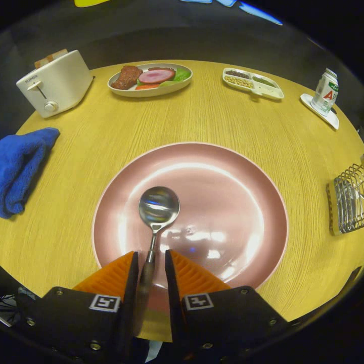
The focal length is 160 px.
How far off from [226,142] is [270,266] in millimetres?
198

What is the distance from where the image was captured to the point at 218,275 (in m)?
0.14

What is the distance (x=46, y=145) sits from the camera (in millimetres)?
190

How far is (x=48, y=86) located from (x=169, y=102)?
0.26 metres

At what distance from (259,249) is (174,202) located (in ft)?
0.38

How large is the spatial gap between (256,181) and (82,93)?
41.3 cm

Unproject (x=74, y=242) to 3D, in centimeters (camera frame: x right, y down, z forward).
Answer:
(-12.6, 8.6, 15.2)

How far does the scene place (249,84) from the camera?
0.31 m

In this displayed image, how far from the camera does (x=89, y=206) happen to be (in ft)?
0.58

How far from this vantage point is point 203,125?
25.0 centimetres

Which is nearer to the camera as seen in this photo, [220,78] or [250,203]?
[250,203]

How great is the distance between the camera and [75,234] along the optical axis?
15.8 cm

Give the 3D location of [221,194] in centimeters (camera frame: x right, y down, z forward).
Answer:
(4.6, 1.6, 18.4)

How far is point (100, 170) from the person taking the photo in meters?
0.20

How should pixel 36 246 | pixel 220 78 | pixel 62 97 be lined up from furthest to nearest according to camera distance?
pixel 220 78 → pixel 62 97 → pixel 36 246

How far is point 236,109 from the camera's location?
27.5 centimetres

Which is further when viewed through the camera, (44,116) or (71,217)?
(44,116)

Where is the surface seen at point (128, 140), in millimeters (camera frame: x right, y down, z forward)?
(-80, -74, 232)

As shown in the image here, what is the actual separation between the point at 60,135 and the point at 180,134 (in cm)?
23.5

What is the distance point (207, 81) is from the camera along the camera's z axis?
33.5cm

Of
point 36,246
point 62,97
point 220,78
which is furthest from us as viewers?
point 220,78

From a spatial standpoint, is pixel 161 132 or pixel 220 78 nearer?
pixel 161 132

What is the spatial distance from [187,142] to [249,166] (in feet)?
0.26
